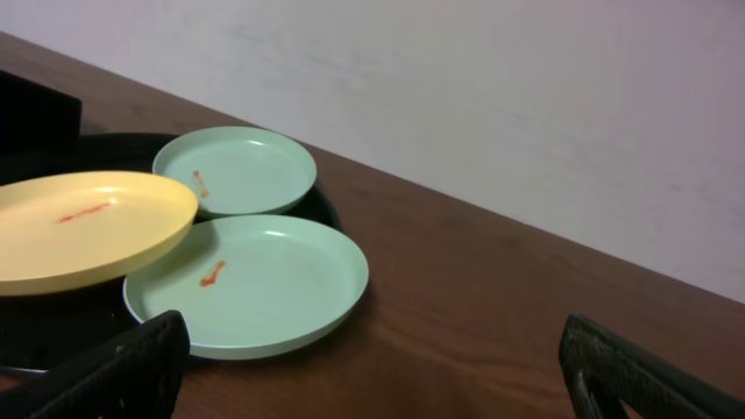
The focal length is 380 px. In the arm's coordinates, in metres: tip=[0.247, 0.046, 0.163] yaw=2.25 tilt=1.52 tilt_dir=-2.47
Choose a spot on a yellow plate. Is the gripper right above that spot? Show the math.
Yellow plate: at (91, 222)
Where the gripper would land: below the image
Gap right in the image ≈ -0.221 m
Gap up in the image ≈ 0.215 m
Image right, in the arm's axes = (cos(yaw), sin(yaw)) = (cos(2.25), sin(2.25)) = (-0.628, 0.778)
Image up, in the arm's axes = (-sin(yaw), cos(yaw)) = (-0.778, -0.628)
Move = gap right * image right + gap up * image up = -0.221 * (-0.628, 0.778) + 0.215 * (-0.778, -0.628) = (-0.028, -0.307) m
Goal = tip + move = (0.247, 0.046) + (-0.028, -0.307) = (0.219, -0.261) m
Distance to move = sqrt((-0.028)^2 + (-0.307)^2) = 0.308 m
Lined up (within 0.02 m)? 0.308 >= 0.02, so no
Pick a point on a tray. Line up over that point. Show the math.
Tray: at (55, 325)
Where the gripper would land: below the image
Gap right in the image ≈ -0.188 m
Gap up in the image ≈ 0.122 m
Image right, in the arm's axes = (cos(yaw), sin(yaw)) = (cos(2.25), sin(2.25)) = (-0.628, 0.778)
Image up, in the arm's axes = (-sin(yaw), cos(yaw)) = (-0.778, -0.628)
Move = gap right * image right + gap up * image up = -0.188 * (-0.628, 0.778) + 0.122 * (-0.778, -0.628) = (0.023, -0.223) m
Goal = tip + move = (0.247, 0.046) + (0.023, -0.223) = (0.270, -0.177) m
Distance to move = sqrt(0.023^2 + (-0.223)^2) = 0.224 m
Lined up already (within 0.02 m)? 0.224 >= 0.02, so no
